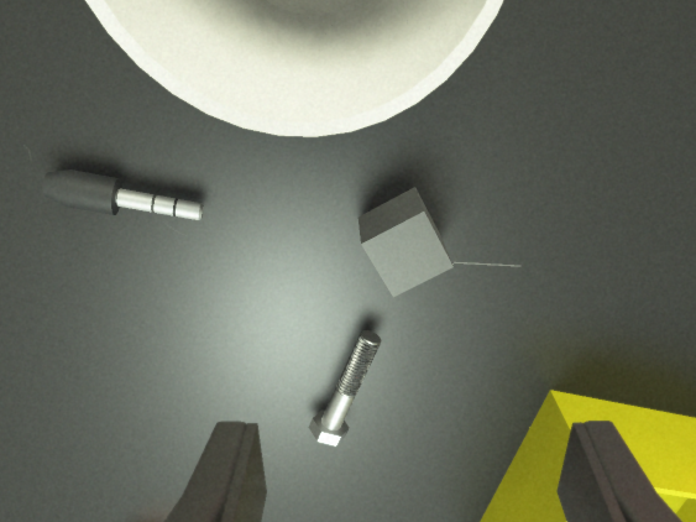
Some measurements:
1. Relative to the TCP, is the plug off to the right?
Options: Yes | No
No
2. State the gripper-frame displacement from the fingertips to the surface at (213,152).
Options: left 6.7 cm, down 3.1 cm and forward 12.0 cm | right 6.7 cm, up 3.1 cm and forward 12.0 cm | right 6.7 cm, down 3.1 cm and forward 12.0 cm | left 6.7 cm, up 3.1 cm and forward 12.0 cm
left 6.7 cm, up 3.1 cm and forward 12.0 cm
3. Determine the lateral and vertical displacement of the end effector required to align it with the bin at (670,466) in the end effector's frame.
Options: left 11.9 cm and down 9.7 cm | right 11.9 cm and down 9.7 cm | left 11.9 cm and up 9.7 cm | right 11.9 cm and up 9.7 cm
right 11.9 cm and down 9.7 cm
